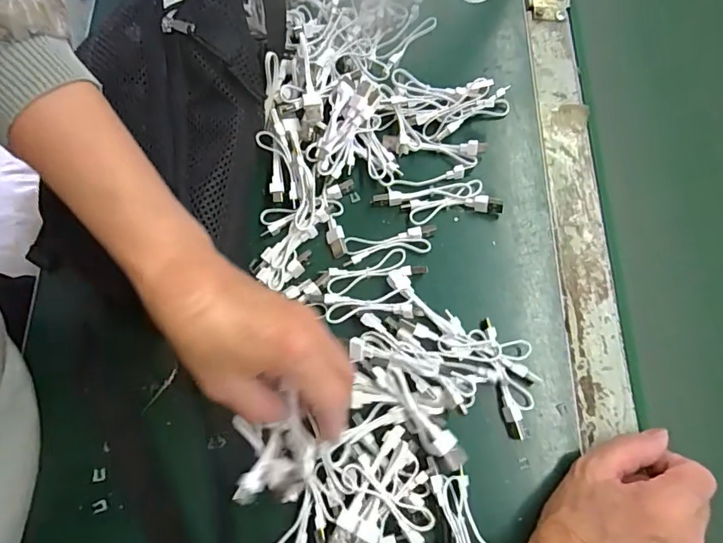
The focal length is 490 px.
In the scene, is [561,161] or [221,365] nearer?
[221,365]

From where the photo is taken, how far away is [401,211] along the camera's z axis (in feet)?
1.26

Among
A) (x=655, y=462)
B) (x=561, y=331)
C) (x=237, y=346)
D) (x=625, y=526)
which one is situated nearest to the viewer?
(x=237, y=346)

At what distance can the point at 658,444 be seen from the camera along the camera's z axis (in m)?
0.32

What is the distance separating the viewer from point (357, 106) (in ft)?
1.20

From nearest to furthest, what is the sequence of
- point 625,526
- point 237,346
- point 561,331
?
point 237,346 < point 625,526 < point 561,331

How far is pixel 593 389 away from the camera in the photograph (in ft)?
1.16

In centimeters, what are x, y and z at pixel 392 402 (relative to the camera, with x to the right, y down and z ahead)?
(2.1, 8.8, 33.4)

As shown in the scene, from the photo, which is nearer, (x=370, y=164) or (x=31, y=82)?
(x=31, y=82)

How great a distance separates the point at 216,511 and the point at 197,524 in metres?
0.01

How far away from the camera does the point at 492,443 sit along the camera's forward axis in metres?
0.34

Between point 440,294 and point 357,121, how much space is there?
0.15m

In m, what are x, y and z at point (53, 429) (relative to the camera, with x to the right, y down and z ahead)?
(-0.219, 0.112, 0.352)

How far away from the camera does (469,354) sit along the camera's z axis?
34.5cm

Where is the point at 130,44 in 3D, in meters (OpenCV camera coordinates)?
(-0.167, -0.164, 0.348)

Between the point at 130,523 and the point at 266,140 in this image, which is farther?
the point at 266,140

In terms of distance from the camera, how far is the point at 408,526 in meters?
0.30

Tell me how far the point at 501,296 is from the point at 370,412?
5.07 inches

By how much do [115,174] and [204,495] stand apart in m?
0.21

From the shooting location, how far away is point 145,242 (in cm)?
25.5

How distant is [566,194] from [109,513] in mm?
406

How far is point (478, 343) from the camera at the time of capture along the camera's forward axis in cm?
34.5

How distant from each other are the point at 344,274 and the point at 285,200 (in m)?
0.07
